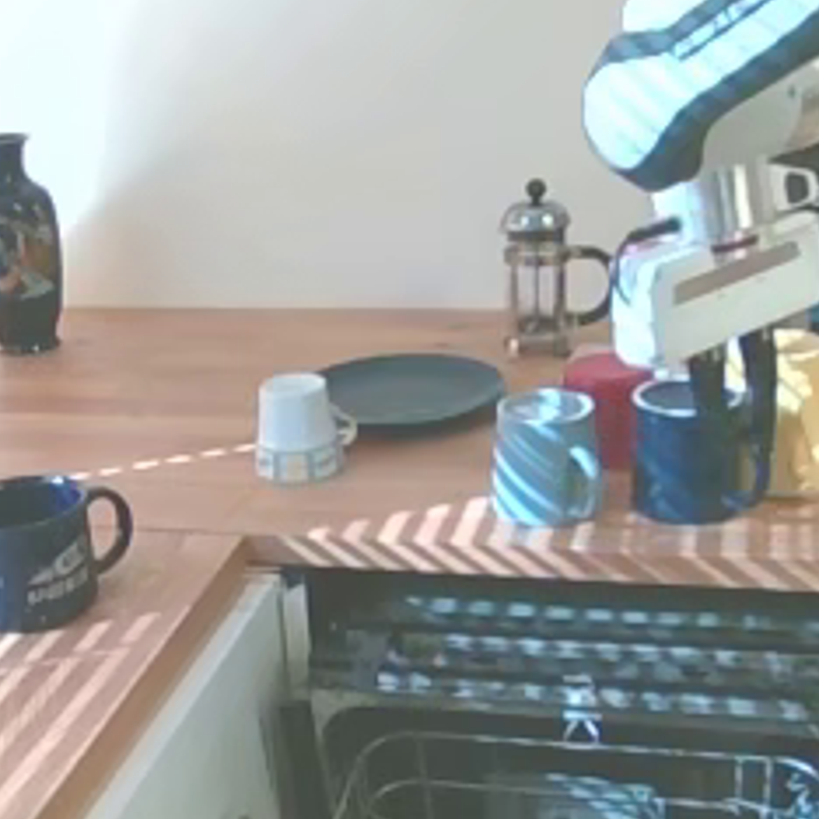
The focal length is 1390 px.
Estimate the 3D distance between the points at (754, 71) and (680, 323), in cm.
24.1
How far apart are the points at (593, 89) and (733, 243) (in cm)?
18.2
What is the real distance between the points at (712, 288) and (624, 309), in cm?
7.0
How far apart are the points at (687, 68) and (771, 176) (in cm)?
20.7
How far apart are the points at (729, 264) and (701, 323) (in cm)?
5.1
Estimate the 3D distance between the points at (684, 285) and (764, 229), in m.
0.09
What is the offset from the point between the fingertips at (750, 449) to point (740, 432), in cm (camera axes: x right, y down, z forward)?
-1.5, -1.2, -2.4
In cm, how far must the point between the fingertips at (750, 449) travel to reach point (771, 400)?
3.9
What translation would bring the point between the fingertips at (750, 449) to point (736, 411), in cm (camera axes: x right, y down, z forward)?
-1.9, -2.7, -2.9
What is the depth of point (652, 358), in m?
0.95
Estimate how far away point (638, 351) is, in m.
0.96
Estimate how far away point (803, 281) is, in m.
1.02
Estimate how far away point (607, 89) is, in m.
0.84
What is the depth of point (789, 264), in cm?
101.5
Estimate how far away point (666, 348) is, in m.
0.96
